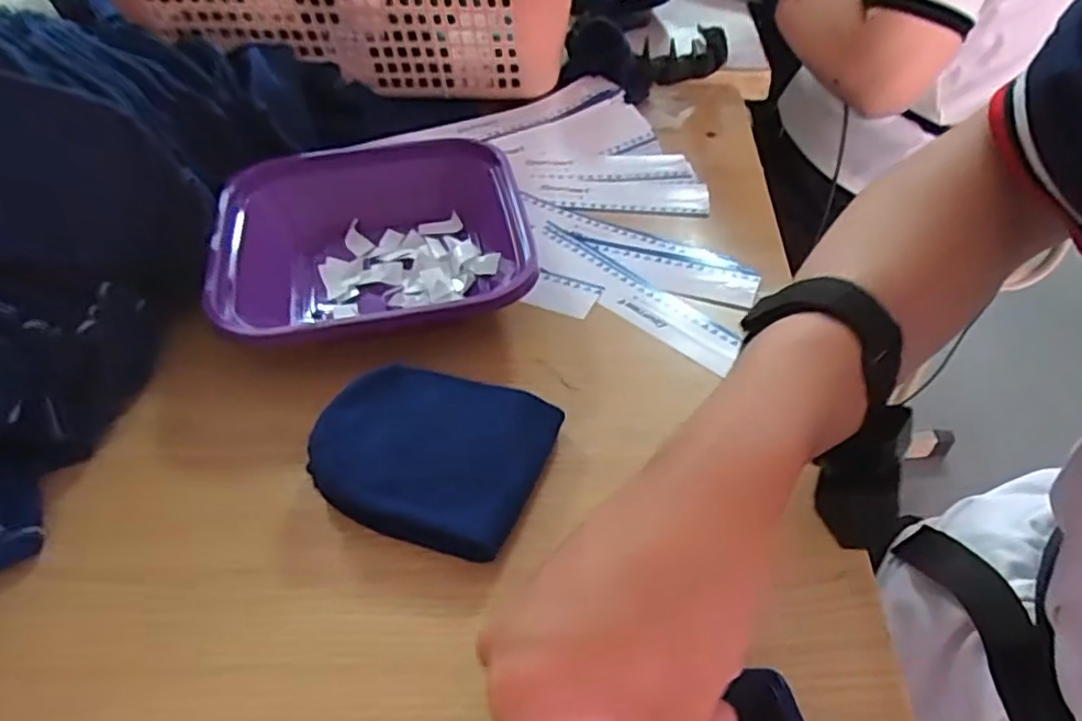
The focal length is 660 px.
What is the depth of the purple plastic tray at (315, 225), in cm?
42.5
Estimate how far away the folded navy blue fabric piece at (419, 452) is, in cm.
33.2
